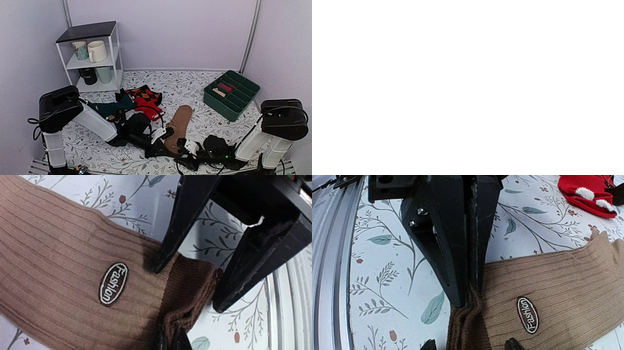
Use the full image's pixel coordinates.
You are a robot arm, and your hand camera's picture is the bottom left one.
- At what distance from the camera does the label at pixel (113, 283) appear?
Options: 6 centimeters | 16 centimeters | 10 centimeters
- 10 centimeters
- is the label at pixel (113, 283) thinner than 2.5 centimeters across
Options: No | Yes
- Yes
